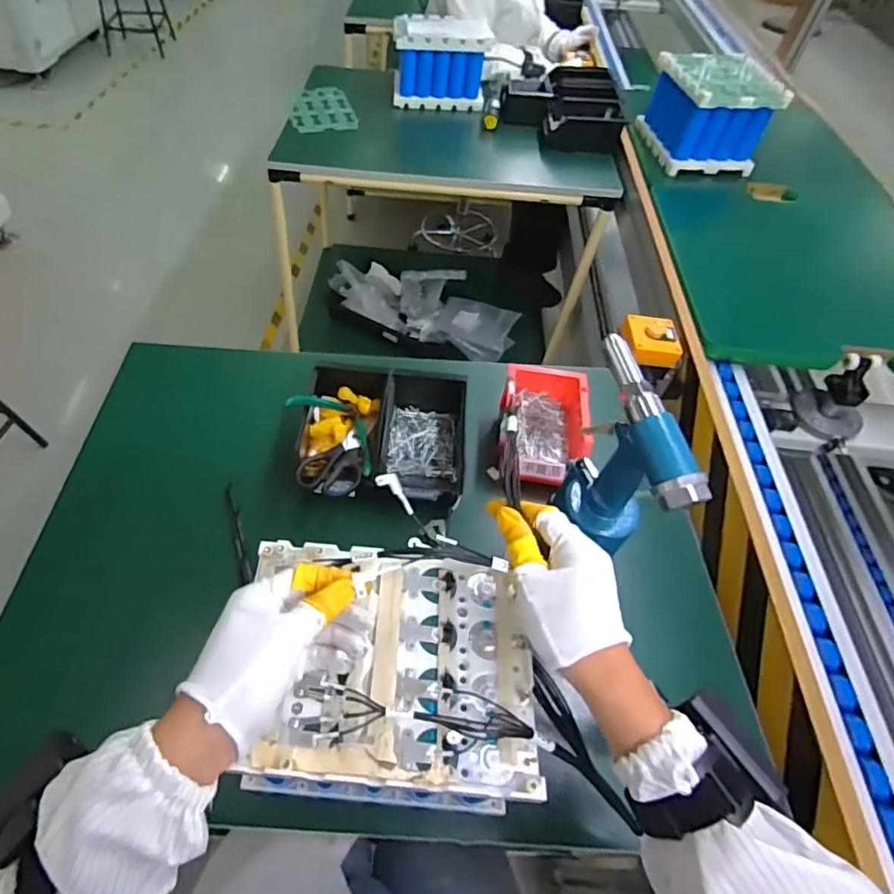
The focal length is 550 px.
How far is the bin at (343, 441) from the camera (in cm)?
72.6
